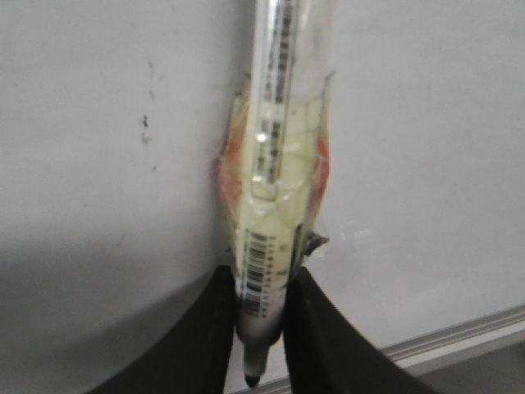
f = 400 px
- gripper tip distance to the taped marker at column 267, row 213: 4.0 centimetres.
